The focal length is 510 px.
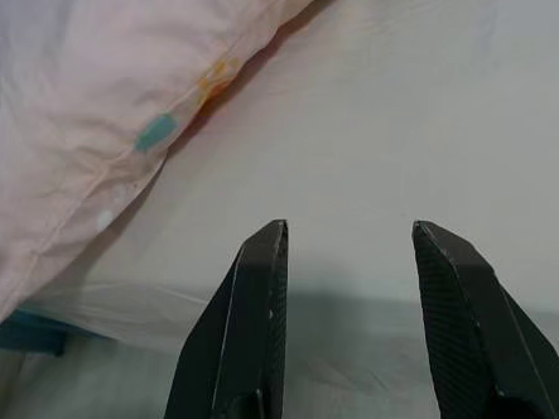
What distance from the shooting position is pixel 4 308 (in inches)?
14.02

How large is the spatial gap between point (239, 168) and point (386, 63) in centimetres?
13.8

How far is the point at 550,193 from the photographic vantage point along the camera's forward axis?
0.305 m

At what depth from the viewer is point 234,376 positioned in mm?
73

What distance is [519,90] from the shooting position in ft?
1.092

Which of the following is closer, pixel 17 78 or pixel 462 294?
pixel 462 294

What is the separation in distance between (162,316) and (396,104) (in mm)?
251

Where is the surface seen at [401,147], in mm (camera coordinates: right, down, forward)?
(86, -44, 355)

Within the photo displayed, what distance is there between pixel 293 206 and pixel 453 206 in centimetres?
11.2

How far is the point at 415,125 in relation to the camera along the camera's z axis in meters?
0.355

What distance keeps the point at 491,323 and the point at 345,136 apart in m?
0.304

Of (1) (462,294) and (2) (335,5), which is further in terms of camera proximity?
(2) (335,5)

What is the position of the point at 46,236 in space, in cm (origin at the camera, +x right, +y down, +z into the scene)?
(-15.8, 1.8, 35.9)

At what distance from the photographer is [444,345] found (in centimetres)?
9.3

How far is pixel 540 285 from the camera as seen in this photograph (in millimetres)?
299

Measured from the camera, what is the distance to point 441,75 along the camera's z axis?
0.358 m

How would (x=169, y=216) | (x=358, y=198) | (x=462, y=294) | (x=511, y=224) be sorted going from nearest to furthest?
(x=462, y=294) → (x=511, y=224) → (x=358, y=198) → (x=169, y=216)

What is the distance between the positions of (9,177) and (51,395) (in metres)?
0.698

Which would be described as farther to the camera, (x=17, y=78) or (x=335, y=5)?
(x=335, y=5)

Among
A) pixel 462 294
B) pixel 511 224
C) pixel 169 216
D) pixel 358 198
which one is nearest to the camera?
pixel 462 294

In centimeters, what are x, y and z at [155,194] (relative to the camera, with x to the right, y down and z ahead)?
(-10.0, -1.2, 42.1)

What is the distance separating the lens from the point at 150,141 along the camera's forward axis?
378mm

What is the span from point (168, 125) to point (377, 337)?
21.2cm
